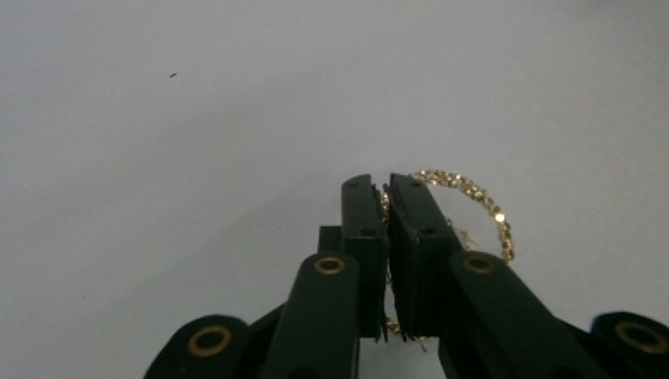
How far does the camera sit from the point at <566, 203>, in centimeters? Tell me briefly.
The camera is separated from the point at <566, 203> by 14.1cm.
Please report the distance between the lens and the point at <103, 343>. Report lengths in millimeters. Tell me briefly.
From where the picture was taken, the point at <103, 343> is about 113mm away.
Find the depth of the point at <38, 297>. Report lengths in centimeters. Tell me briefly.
The range from the camera to the point at <38, 297> is 11.8cm.
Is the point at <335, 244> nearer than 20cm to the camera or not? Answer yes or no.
yes
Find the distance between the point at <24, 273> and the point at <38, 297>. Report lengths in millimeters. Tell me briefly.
The Euclidean distance from the point at <24, 273> to the point at <38, 297> measures 10mm.
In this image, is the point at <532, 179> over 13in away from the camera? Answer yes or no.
no
